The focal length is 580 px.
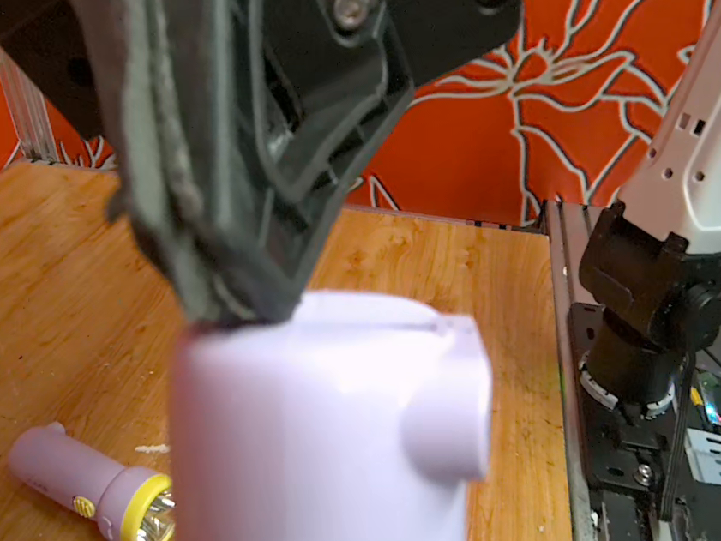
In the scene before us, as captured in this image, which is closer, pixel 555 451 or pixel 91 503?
pixel 91 503

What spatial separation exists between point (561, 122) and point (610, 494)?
435mm

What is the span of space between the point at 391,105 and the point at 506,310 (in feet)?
1.54

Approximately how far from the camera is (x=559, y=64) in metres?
0.68

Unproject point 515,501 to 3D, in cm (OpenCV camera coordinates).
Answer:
(10.5, 14.8, 39.5)

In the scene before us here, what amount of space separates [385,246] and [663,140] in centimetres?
31.5

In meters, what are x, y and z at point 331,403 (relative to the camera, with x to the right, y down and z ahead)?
(-0.003, 0.013, 0.057)

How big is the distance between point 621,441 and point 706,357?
0.495 ft

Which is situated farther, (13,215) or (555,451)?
(13,215)

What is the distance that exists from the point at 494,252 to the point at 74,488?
1.529ft

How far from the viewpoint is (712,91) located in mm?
354

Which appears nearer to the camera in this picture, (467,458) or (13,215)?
(467,458)

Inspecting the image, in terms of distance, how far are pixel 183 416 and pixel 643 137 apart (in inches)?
29.13

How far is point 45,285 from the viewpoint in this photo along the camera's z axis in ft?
1.85

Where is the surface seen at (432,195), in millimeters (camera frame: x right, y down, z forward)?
(94, -92, 785)

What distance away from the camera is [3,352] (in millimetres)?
483

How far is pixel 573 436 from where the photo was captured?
1.462ft

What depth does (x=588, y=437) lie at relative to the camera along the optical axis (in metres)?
0.43

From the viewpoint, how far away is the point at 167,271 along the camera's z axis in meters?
0.06

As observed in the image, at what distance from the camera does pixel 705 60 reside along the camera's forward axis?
1.175 feet

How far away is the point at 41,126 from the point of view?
2.673ft

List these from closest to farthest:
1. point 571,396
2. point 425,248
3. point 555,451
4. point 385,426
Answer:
point 385,426 → point 555,451 → point 571,396 → point 425,248

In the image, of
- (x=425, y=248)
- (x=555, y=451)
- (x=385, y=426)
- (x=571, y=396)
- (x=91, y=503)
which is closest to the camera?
(x=385, y=426)
